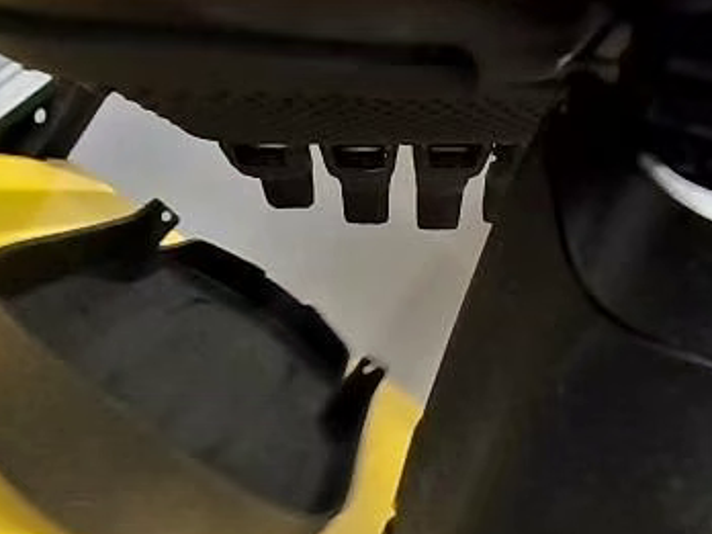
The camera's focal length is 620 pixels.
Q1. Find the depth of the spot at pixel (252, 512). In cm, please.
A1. 19.1cm

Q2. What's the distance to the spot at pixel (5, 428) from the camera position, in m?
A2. 0.188m

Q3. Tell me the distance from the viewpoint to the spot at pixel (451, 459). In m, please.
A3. 0.069m

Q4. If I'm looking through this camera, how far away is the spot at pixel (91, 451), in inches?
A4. 7.2in

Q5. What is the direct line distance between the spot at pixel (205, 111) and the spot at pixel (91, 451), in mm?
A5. 137mm

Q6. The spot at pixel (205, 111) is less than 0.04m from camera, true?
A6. nope

